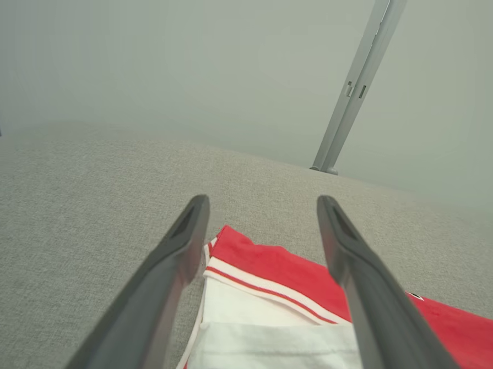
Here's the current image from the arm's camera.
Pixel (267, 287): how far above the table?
1.5 cm
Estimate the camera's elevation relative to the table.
20.4 cm
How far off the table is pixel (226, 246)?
2.4 cm
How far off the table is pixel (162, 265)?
14.3 cm
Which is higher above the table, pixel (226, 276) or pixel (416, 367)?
pixel (416, 367)
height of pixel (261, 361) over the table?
2.7 cm
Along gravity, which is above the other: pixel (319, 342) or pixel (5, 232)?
pixel (319, 342)
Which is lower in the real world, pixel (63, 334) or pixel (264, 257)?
pixel (63, 334)
